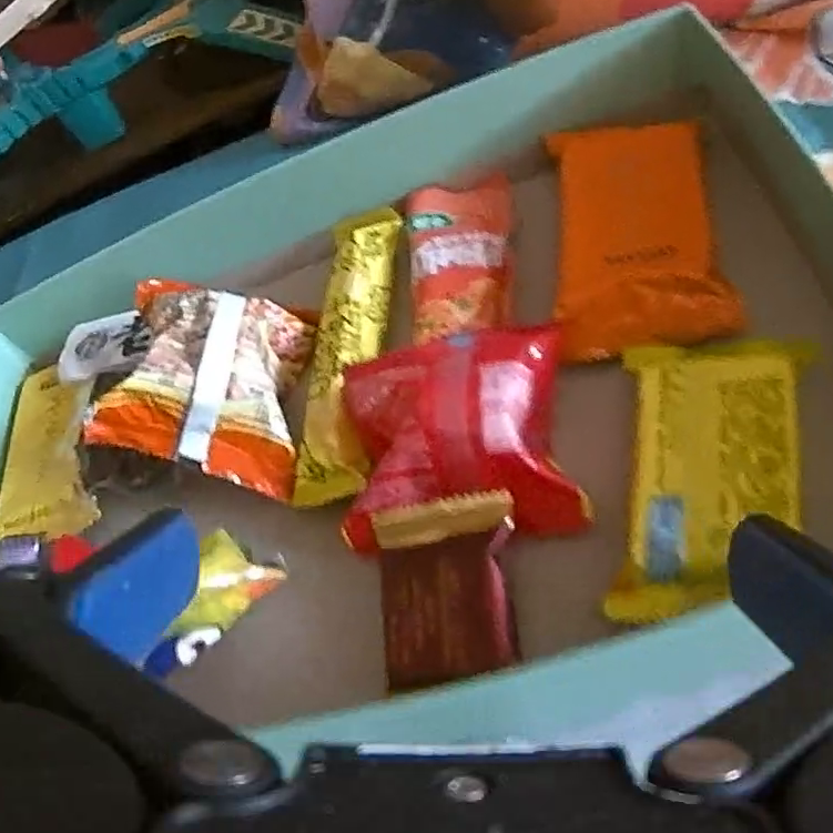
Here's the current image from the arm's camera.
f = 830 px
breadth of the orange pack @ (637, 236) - 56 millimeters
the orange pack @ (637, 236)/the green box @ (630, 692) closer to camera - the green box
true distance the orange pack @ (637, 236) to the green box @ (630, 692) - 163 millimeters
